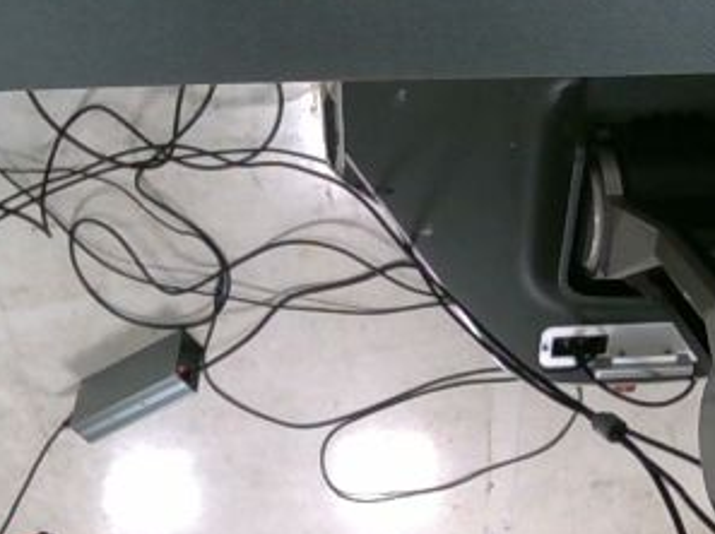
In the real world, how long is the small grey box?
23 cm
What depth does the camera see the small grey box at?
135 cm
